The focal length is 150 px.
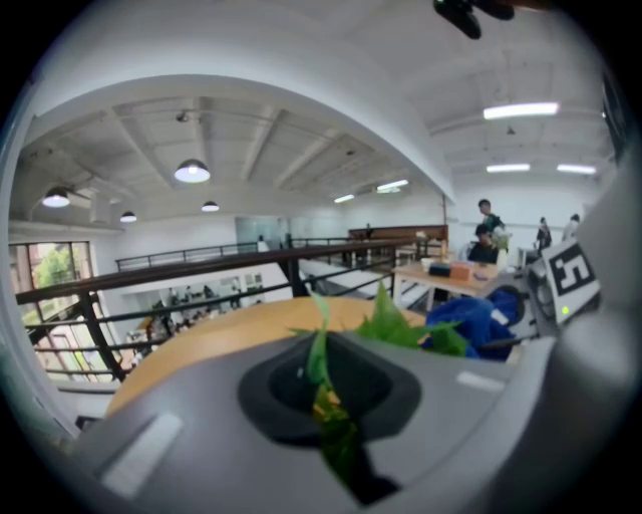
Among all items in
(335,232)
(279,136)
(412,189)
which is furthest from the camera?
(335,232)

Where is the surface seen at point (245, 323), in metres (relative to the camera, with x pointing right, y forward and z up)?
(-0.311, 0.545, -0.269)

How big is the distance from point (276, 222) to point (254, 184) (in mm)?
1979

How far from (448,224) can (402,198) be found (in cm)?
213.4

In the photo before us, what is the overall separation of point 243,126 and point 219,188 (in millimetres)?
3210

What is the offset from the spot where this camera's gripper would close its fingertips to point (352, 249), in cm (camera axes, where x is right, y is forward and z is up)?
(24.0, 110.2, 11.8)

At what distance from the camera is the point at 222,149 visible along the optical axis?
10.391ft

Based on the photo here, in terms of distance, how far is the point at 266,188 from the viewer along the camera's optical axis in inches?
237.83

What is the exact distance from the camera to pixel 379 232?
6510mm

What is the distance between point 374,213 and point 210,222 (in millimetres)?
6949

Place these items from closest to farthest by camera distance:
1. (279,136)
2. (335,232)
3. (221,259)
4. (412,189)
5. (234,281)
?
(221,259) < (279,136) < (412,189) < (234,281) < (335,232)

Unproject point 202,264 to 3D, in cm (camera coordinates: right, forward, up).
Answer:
(-61.5, 65.6, -3.6)

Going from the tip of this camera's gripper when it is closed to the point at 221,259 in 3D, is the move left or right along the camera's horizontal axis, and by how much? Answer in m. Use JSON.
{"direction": "left", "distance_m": 0.552}

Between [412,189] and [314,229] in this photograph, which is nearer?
[412,189]

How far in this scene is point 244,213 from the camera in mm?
5654

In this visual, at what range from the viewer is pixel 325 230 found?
7855 mm

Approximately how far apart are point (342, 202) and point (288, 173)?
11.815 feet

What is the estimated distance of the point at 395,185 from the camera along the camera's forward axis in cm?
501.4

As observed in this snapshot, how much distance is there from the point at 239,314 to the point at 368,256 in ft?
14.623

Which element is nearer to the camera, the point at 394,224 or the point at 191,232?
the point at 191,232

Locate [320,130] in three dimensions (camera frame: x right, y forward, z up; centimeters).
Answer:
(-3.8, 297.8, 305.1)

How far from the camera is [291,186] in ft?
20.828

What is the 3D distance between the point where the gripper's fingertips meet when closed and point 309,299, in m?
0.675

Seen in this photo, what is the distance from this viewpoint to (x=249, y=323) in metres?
0.547

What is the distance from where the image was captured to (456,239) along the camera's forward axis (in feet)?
13.811

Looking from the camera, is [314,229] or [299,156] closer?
[299,156]

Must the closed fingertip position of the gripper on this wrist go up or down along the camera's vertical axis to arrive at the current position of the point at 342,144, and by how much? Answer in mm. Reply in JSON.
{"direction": "up", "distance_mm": 3063}
